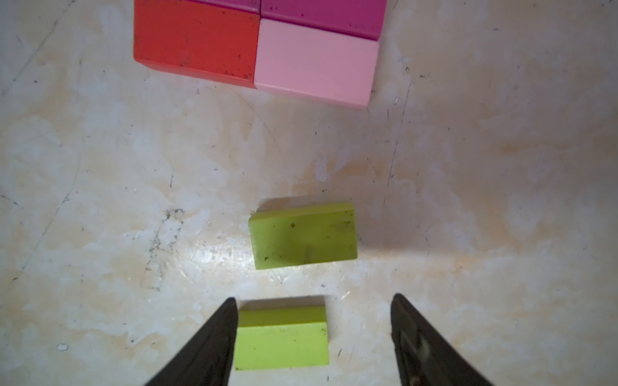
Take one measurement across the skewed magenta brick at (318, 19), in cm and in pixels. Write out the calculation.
True size ~ 5.3 cm
Edges: (276, 19), (383, 19)
Apparent size = 383 - 276 = 107 px
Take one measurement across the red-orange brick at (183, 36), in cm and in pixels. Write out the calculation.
True size ~ 6.0 cm
Edges: (134, 27), (256, 51)
Apparent size = sqrt((256 - 134)**2 + (51 - 27)**2) = 124 px
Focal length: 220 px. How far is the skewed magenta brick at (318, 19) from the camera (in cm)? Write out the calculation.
Depth = focal length * true size / apparent size = 220 * 5.3 / 107 = 10.9 cm
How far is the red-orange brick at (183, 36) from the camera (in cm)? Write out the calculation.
Depth = focal length * true size / apparent size = 220 * 6.0 / 124 = 10.6 cm
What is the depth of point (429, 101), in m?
0.128
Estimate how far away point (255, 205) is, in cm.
13.6
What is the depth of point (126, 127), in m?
0.127
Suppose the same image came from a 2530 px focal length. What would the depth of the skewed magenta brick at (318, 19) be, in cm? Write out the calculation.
Depth = focal length * true size / apparent size = 2530 * 5.3 / 107 = 125.3 cm
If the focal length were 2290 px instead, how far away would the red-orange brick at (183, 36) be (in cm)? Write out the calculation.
Depth = focal length * true size / apparent size = 2290 * 6.0 / 124 = 110.8 cm
